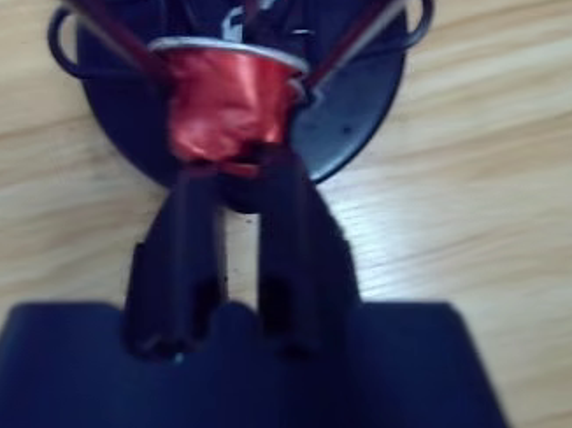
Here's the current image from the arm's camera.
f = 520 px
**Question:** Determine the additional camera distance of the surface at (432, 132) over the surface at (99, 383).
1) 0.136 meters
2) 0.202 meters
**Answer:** 1

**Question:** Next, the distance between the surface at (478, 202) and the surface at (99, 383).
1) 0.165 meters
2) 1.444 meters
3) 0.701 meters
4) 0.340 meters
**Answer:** 1

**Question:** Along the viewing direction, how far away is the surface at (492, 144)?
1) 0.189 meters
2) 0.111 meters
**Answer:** 1

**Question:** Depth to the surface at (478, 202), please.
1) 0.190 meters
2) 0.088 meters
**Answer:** 1

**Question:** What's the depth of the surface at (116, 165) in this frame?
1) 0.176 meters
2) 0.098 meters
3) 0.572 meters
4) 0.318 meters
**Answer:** 1

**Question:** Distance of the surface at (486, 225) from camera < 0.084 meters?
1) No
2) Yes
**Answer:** 1

